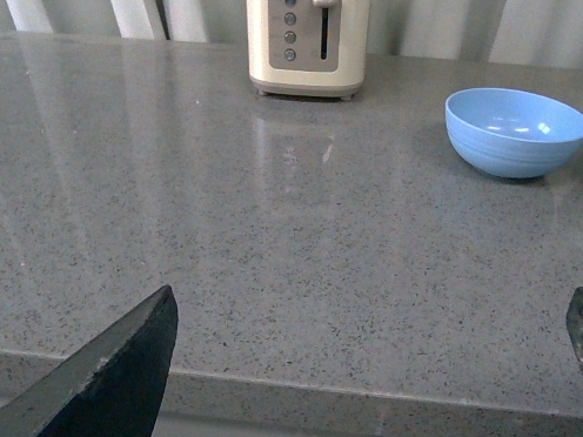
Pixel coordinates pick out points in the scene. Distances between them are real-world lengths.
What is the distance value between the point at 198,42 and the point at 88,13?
22.0 cm

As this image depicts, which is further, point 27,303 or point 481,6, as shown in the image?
point 481,6

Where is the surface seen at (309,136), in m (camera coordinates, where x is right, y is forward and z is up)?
(0.021, 0.517, 0.090)

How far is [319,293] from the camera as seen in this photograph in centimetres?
31.4

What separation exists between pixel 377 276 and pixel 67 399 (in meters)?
0.273

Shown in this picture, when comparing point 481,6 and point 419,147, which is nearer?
point 419,147

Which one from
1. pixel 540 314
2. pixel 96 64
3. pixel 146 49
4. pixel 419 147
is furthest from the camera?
pixel 146 49

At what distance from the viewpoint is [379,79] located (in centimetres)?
69.1

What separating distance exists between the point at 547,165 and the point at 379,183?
148mm

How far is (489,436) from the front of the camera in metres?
0.251

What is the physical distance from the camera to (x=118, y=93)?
63.3 cm

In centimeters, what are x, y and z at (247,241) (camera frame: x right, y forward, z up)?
(-3.3, 36.1, -1.7)

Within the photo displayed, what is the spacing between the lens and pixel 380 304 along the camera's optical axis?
0.304 meters

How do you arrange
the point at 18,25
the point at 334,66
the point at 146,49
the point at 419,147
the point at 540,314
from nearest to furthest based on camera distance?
the point at 540,314 → the point at 419,147 → the point at 334,66 → the point at 146,49 → the point at 18,25

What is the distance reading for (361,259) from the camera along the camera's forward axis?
0.342 meters

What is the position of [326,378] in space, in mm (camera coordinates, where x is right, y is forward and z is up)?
(19, 259, -88)

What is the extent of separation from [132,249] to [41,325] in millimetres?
81

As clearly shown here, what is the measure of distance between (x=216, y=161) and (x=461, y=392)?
12.35 inches

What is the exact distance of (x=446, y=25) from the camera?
2.475ft

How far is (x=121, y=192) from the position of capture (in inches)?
16.57

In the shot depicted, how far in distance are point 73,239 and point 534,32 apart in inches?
29.52

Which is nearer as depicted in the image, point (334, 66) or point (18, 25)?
point (334, 66)

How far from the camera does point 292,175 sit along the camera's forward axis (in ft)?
1.464
